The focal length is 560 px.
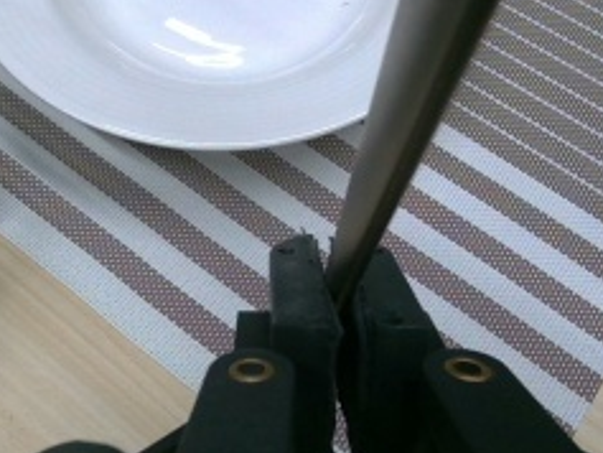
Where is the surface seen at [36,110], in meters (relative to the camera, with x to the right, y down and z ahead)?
(-0.112, -0.049, 0.230)

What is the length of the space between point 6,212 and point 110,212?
41mm

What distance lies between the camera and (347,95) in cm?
20.5

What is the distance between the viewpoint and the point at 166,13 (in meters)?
0.245

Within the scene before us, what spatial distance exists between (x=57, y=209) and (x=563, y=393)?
0.667 feet

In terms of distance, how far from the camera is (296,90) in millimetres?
210

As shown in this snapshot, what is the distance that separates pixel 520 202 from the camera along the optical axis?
23.1cm

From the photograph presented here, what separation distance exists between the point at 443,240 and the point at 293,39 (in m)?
0.108

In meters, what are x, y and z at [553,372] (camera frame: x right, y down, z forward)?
(0.092, 0.054, 0.205)

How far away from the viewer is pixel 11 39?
20.2 centimetres

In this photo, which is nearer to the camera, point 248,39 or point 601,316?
point 601,316

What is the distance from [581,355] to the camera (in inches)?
8.22

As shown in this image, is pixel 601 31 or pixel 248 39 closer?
pixel 248 39

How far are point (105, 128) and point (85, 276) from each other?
0.057 meters

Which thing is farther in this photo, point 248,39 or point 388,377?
point 248,39

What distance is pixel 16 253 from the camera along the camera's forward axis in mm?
207

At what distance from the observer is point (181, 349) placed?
0.198 m

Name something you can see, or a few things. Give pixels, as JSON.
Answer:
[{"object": "slim metal utensil handle", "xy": [413, 92]}]
